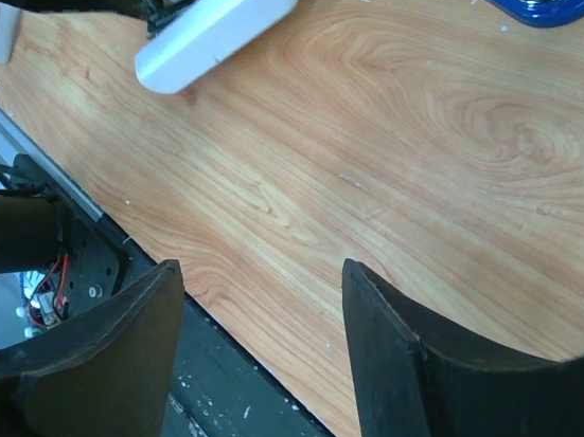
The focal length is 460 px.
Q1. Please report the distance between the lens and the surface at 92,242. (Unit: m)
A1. About 0.345 m.

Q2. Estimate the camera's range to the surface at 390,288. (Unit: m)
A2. Approximately 0.119 m.

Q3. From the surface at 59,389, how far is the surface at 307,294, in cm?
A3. I'd say 18.7 cm.

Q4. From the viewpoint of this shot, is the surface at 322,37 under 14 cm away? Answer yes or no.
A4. no

